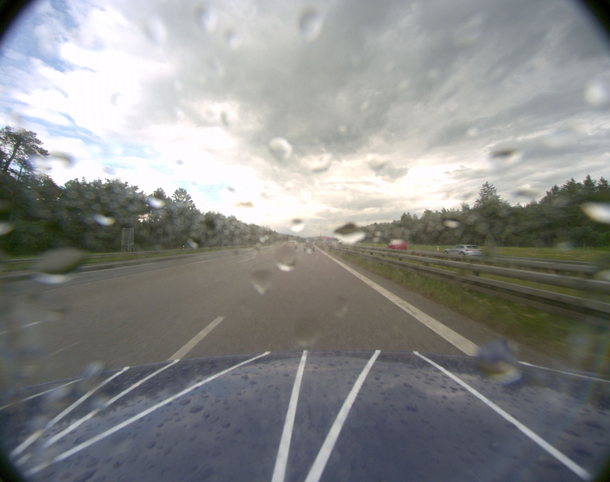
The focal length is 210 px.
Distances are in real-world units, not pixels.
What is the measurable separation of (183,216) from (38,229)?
97.8 feet

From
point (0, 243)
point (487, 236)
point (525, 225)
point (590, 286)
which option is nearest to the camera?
point (590, 286)

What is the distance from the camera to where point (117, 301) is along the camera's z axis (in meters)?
6.42

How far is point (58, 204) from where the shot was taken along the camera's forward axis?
31.4 m

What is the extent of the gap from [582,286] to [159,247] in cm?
6545

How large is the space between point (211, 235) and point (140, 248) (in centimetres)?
3405

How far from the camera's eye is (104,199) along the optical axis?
112 feet

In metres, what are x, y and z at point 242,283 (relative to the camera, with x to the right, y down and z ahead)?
(-2.61, 1.65, 8.78)

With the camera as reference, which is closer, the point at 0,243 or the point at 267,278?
the point at 267,278

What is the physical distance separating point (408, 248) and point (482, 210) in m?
52.8

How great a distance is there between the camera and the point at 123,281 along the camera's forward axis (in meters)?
9.98

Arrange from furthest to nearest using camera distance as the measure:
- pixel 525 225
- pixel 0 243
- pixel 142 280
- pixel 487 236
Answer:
pixel 487 236, pixel 525 225, pixel 0 243, pixel 142 280

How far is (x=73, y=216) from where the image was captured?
101ft

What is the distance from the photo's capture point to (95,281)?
10162mm

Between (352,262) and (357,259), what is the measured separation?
0.41m

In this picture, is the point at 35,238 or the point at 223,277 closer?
the point at 223,277

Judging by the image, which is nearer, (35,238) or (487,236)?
(35,238)

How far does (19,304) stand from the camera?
6.34 metres

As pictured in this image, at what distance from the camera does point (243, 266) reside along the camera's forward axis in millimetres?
15025

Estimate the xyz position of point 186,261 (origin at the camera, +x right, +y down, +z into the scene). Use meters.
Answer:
(-11.06, 1.70, 19.86)

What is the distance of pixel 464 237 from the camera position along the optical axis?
65381 millimetres

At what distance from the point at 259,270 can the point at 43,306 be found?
7.99 meters

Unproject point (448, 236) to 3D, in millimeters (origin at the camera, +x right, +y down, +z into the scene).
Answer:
(52371, -2567, 78634)
